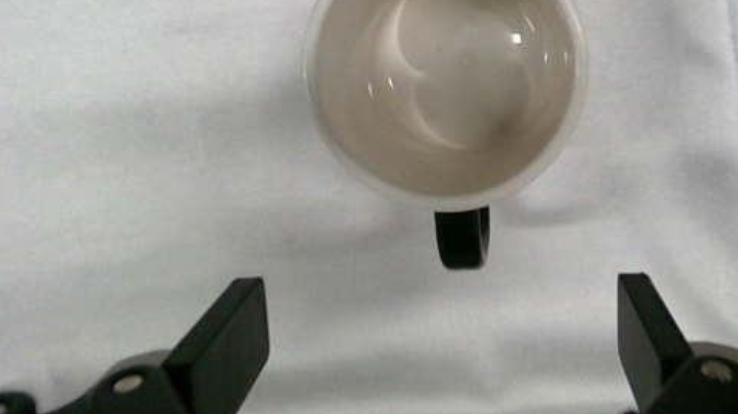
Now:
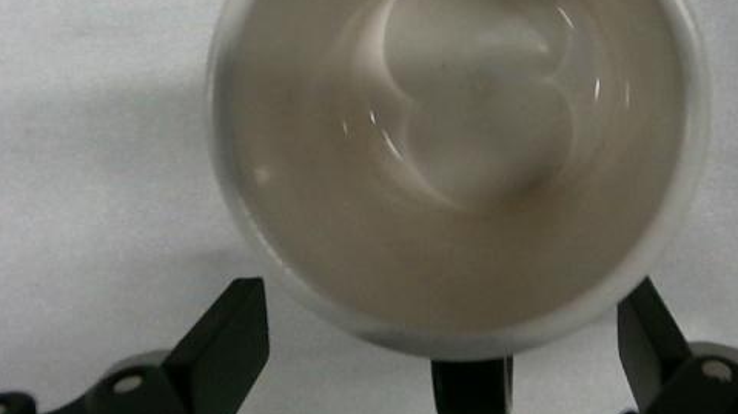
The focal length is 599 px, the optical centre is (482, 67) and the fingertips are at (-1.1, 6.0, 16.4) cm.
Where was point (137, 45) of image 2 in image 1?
[222, 38]
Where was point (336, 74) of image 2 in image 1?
[366, 56]
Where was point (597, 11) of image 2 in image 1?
[542, 8]
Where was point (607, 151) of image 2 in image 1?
[550, 103]
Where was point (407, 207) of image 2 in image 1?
[418, 147]
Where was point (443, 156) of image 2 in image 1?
[441, 110]
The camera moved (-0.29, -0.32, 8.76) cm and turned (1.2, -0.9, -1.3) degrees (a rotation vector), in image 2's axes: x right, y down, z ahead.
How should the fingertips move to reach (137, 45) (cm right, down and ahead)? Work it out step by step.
In image 1: (222, 38)
Lens distortion: small
Without the rotation = (222, 38) rotated by (-1.2, 0.9, 1.3) degrees = (234, 45)
Shift in x = 234 - 137 = 97 px
Pixels from centre = 234 - 482 = -248 px
Depth = (focal length × move right - pixels from centre × move ahead) / shift = (599 × (-0.29) - (-248) × 8.76) / 97 = (-173.71 - (-2172.48)) / 97 = 1998.77 / 97 = 20.6 cm
Right of the camera = (x - centre x) × depth / focal length = (137 - 482) × 20.6 / 599 = -11.9 cm
Down from the camera = (y - centre y) × depth / focal length = (45 - 67) × 20.6 / 599 = -0.8 cm
Offset = (right, down, depth) - fingertips = (-11.9, -0.8, 20.6) - (-1.1, 6.0, 16.4) = (-10.8, -6.8, 4.2) cm
Between the fingers? no
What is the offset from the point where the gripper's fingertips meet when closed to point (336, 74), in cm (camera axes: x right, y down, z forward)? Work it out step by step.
In image 1: (366, 56)
Lens distortion: small
Without the rotation = (366, 56) rotated by (-1.2, 0.9, 1.3) degrees = (376, 66)
Shift in x = 376 - 336 = 40 px
Pixels from centre = 376 - 482 = -106 px
Depth = (focal length × move right - pixels from centre × move ahead) / shift = (599 × (-0.29) - (-106) × 8.76) / 40 = (-173.71 - (-928.56)) / 40 = 754.85 / 40 = 18.9 cm
Right of the camera = (x - centre x) × depth / focal length = (336 - 482) × 18.9 / 599 = -4.6 cm
Down from the camera = (y - centre y) × depth / focal length = (74 - 67) × 18.9 / 599 = 0.2 cm
Offset = (right, down, depth) - fingertips = (-4.6, 0.2, 18.9) - (-1.1, 6.0, 16.4) = (-3.5, -5.8, 2.5) cm
Between the fingers? no
